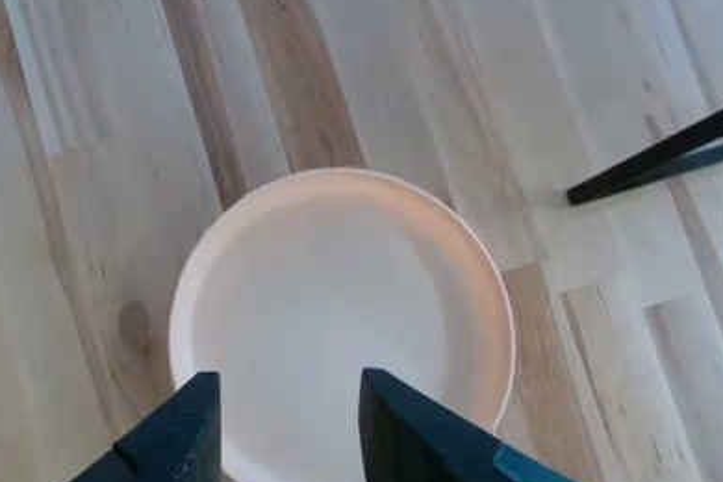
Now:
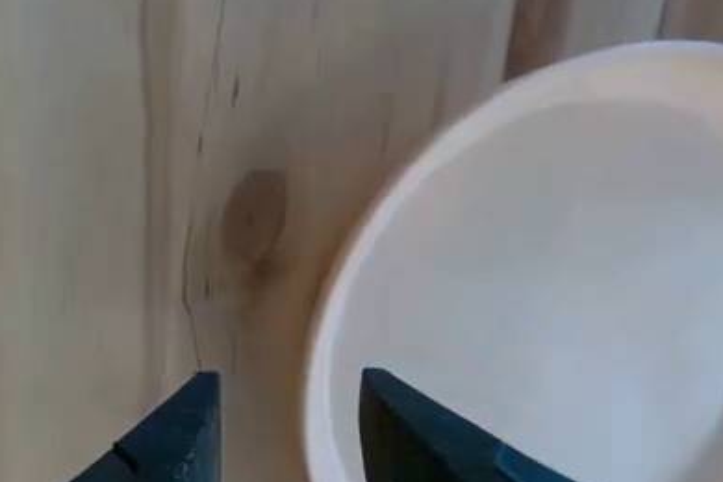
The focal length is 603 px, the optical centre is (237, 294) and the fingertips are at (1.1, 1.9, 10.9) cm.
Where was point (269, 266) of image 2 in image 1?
[149, 346]
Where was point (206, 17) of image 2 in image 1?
[79, 243]
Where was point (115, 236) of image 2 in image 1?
[70, 356]
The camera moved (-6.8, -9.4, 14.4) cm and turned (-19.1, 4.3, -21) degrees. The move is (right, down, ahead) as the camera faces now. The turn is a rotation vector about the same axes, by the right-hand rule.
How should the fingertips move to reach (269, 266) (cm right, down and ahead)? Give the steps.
Match in image 1: (149, 346)
Lens distortion: small
Without the rotation = (149, 346) rotated by (19.1, -4.3, 21) degrees = (123, 99)
Parallax in y = 99 - 266 = -167 px
Pixels from centre = 99 - 294 = -195 px
Depth = (focal length * move down - pixels from centre * move ahead) / parallax = (603 * (-9.4) - (-195) * 14.4) / (-167) = (-5668.2 - (-2808)) / (-167) = -2860.2 / (-167) = 17.1 cm
Right of the camera = (x - centre x) * depth / focal length = (269 - 237) * 17.1 / 603 = 0.9 cm
Down from the camera = (y - centre y) * depth / focal length = (266 - 294) * 17.1 / 603 = -0.8 cm
Offset = (right, down, depth) - fingertips = (0.9, -0.8, 17.1) - (1.1, 1.9, 10.9) = (-0.2, -2.7, 6.2) cm
If I closed now, would that point be between the fingertips? no
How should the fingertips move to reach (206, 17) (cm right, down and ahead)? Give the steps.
Match in image 1: (79, 243)
Lens distortion: small
Without the rotation = (79, 243) rotated by (19.1, -4.3, 21) degrees = (83, -45)
Parallax in x = 83 - 206 = -123 px
Pixels from centre = 83 - 237 = -154 px
Depth = (focal length * move right - pixels from centre * move ahead) / parallax = (603 * (-6.8) - (-154) * 14.4) / (-123) = (-4100.4 - (-2217.6)) / (-123) = -1882.8 / (-123) = 15.3 cm
Right of the camera = (x - centre x) * depth / focal length = (206 - 237) * 15.3 / 603 = -0.8 cm
Down from the camera = (y - centre y) * depth / focal length = (17 - 294) * 15.3 / 603 = -7.0 cm
Offset = (right, down, depth) - fingertips = (-0.8, -7.0, 15.3) - (1.1, 1.9, 10.9) = (-1.9, -8.9, 4.4) cm
If I closed now, would that point be between the fingertips? no
